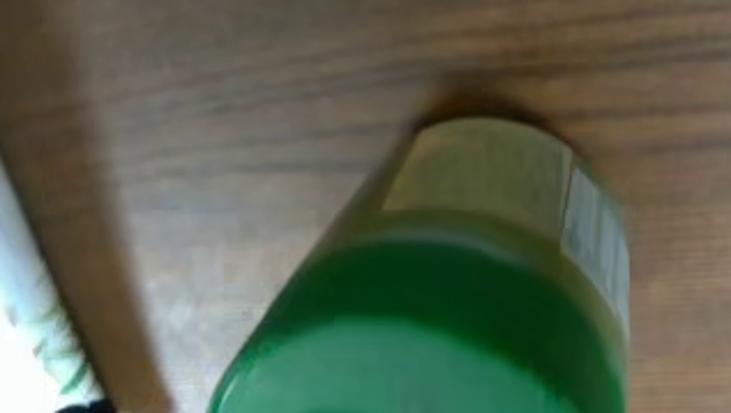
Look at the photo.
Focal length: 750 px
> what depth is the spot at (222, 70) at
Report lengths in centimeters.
19.0
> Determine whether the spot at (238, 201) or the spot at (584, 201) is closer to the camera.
spot at (584, 201)
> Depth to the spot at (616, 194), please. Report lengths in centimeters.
17.1
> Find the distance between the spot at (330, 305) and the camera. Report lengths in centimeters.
11.1
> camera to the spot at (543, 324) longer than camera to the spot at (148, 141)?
no
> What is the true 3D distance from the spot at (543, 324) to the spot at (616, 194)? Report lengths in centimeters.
7.3
